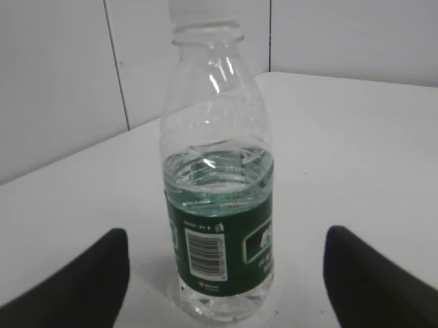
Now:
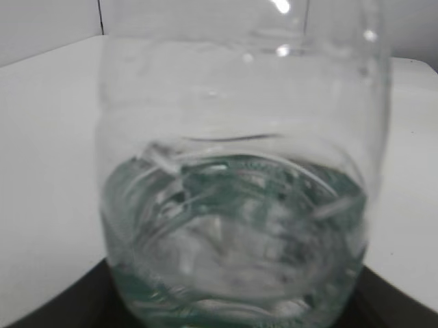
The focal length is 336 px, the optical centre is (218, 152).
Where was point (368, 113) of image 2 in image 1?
out of view
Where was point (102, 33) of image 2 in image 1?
[269, 70]
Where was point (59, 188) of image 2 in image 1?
hidden
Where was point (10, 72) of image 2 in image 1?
[201, 104]
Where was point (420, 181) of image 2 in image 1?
out of view
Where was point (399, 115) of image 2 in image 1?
out of view
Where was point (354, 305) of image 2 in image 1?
on the gripper
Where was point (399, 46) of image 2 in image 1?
out of view
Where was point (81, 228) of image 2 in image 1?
[277, 252]
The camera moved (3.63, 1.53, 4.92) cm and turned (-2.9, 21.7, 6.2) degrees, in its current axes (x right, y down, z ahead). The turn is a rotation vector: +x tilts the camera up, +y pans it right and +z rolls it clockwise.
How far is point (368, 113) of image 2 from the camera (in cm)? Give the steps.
In image 1: out of view, so can't triangulate
Depth by eye ~ 40.2 cm
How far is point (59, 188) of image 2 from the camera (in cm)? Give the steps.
In image 1: hidden, so can't triangulate
Depth by eye ~ 23.6 cm
